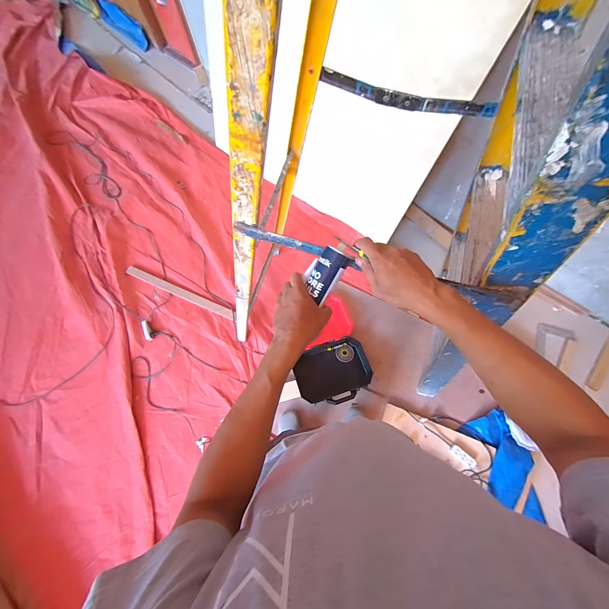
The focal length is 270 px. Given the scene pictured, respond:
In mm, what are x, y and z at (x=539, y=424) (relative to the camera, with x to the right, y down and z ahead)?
(268, 137, 306)

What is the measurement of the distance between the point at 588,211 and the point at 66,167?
2529 mm

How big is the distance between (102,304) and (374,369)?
1521mm

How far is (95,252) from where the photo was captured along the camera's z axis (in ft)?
5.287

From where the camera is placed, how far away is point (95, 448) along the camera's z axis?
4.222 ft

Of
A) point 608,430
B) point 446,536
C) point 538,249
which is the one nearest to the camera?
point 446,536

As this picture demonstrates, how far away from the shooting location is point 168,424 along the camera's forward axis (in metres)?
1.311

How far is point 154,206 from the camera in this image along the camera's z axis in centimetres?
170.8

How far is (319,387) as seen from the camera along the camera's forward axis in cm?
126.9

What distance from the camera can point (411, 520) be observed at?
218 millimetres

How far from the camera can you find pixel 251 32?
220 millimetres

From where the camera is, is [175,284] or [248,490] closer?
[248,490]

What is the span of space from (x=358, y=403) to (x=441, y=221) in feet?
3.648

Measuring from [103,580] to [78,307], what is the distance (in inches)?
66.31

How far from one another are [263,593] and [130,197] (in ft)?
6.855

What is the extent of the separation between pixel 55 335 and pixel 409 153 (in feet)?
6.743

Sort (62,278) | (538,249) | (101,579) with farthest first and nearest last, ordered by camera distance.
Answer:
(62,278) > (538,249) > (101,579)

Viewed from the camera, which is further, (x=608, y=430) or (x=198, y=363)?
(x=198, y=363)

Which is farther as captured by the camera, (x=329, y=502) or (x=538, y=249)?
(x=538, y=249)

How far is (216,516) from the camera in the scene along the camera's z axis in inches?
12.12

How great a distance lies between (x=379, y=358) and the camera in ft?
4.539

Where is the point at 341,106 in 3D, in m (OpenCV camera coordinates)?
(0.171, -0.916, 1.248)

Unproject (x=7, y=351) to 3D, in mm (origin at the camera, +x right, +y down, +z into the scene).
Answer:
(-1579, 248, 1431)
